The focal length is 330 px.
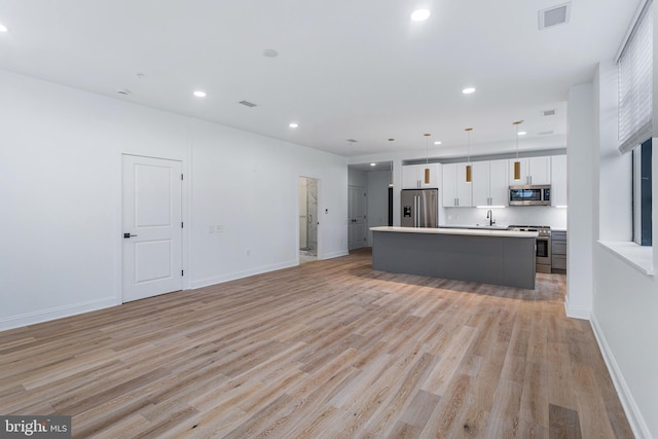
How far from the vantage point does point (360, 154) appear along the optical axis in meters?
8.96

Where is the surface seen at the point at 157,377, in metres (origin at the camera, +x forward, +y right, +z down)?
(2.56, -1.35, 1.25)

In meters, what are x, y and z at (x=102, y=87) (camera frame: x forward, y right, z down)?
(4.06, -2.83, -1.64)

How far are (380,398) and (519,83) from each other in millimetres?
3858

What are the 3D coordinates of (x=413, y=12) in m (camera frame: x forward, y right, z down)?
(2.50, 0.65, -1.59)

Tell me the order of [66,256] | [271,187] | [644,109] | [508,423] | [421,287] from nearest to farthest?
[508,423] < [644,109] < [66,256] < [421,287] < [271,187]

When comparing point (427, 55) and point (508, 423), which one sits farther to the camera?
point (427, 55)

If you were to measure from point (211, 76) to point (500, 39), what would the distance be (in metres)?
3.00

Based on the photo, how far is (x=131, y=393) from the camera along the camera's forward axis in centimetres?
234

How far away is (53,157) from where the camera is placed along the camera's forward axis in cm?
393

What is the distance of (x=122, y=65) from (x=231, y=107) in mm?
1599

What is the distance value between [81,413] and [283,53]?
329cm

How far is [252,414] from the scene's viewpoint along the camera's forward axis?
2096mm

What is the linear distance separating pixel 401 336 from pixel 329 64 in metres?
2.93

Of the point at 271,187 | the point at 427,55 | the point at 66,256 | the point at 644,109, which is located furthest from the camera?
the point at 271,187

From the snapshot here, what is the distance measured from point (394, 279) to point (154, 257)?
161 inches

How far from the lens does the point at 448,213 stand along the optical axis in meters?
8.34

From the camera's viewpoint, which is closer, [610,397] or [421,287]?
[610,397]

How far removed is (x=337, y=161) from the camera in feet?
29.6

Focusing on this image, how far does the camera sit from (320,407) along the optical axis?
2168 mm

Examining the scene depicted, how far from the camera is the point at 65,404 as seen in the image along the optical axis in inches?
87.4

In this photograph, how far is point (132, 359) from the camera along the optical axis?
114 inches

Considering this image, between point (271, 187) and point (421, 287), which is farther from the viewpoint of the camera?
point (271, 187)
